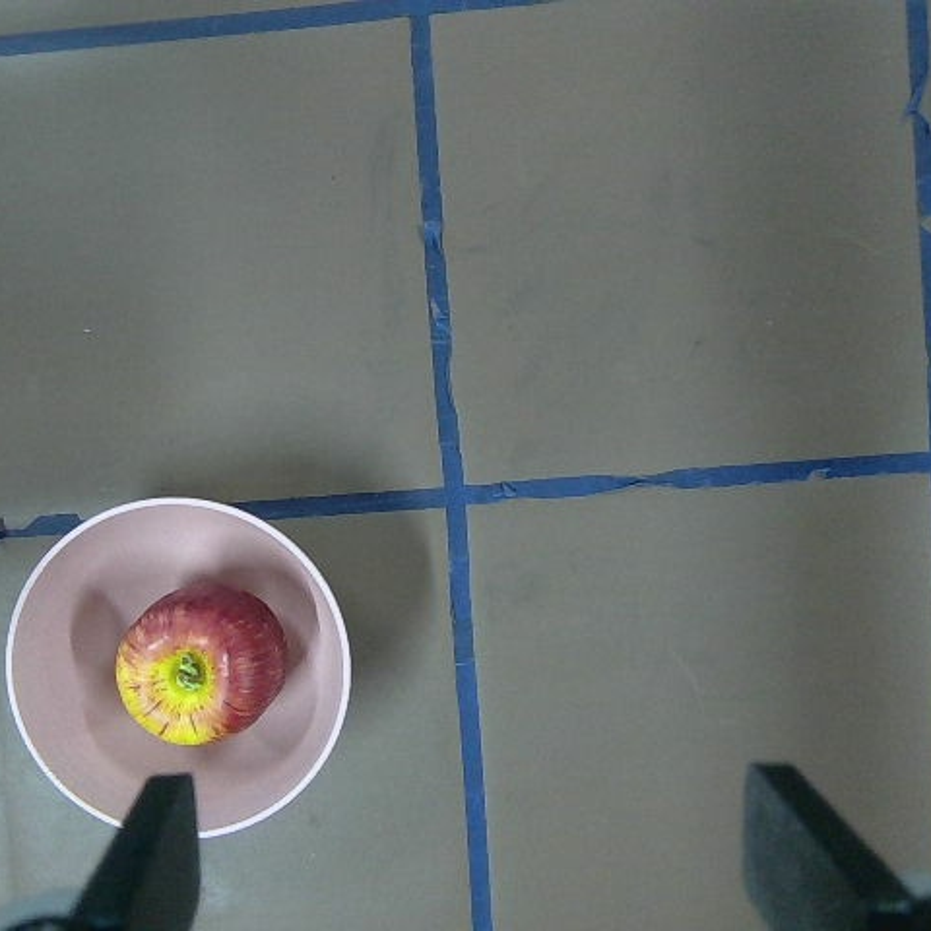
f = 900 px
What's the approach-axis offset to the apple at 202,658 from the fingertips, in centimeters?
Around 22.6 cm to go.

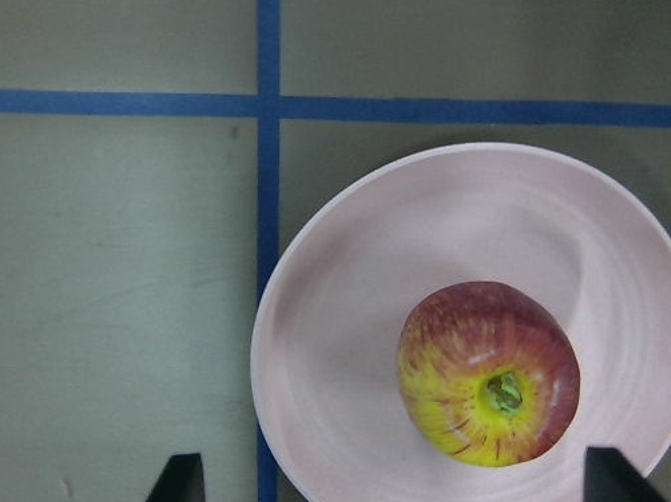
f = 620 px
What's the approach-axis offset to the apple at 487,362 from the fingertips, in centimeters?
Around 6.6 cm to go.

